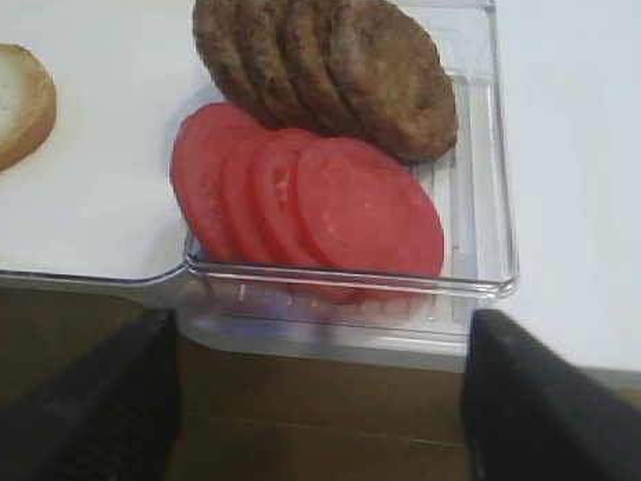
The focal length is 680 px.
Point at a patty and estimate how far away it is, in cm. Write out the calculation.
Position in the image: (386, 70)
Edge pixels: (342, 2), (445, 151)
Apparent span = √((445 - 342)² + (151 - 2)²) = 181 px
True span ≈ 9.1 cm
Distance from the camera = focal length · true span / apparent span = 680 · 9.1 / 181 = 34.2 cm
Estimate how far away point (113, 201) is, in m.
0.35
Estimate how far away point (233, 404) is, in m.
1.19
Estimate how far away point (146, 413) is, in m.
0.10
